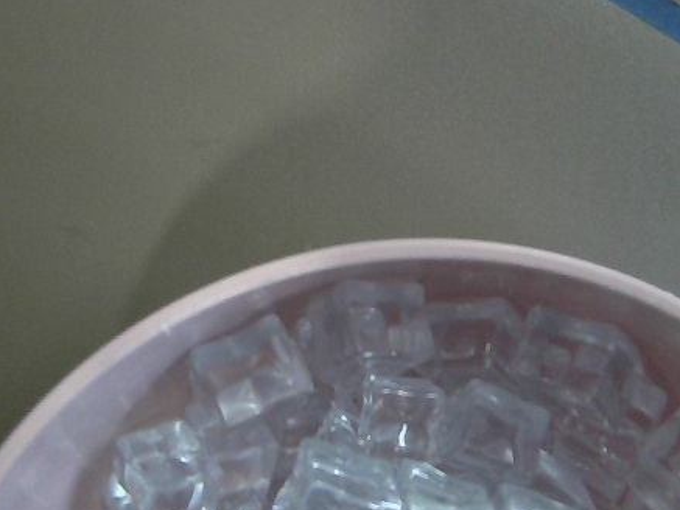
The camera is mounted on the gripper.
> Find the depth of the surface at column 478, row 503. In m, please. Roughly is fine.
0.17m
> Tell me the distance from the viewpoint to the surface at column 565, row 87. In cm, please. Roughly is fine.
22cm
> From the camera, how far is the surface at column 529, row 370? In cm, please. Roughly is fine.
18cm
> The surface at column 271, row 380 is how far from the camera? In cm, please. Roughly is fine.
18cm
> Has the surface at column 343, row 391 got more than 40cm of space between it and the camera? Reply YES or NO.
NO
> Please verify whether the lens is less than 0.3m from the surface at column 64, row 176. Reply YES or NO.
YES
